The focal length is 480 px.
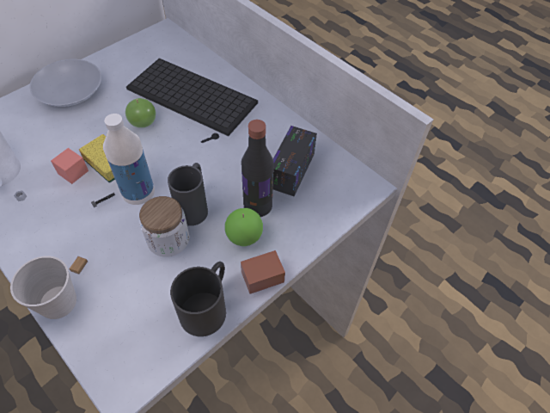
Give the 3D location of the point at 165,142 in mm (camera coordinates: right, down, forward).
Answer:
(-249, -145, 1092)

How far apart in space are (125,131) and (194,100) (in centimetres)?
32.4

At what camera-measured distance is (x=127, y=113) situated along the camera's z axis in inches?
42.31

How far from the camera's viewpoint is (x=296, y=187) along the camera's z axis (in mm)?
1002

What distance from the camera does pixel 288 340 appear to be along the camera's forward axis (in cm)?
173.6

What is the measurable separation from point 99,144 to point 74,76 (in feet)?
0.930

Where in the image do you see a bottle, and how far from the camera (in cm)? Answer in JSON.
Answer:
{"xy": [257, 171], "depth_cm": 86.3}

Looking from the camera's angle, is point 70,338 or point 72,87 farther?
point 72,87

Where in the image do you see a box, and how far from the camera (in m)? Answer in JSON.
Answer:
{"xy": [293, 159], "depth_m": 0.979}

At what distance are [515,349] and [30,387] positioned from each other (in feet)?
5.571

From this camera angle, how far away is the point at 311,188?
1.025 metres

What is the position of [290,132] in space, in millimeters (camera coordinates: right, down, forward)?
(34, -158, 1023)

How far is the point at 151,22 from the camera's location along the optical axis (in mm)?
1382

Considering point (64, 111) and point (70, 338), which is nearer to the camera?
point (70, 338)

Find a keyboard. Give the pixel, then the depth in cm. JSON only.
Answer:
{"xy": [193, 96], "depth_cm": 115.6}

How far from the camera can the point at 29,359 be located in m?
1.677

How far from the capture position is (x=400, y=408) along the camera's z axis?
5.282 feet

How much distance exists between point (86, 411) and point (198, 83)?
3.745ft

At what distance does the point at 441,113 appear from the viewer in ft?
7.983

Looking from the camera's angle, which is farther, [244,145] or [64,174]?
[244,145]
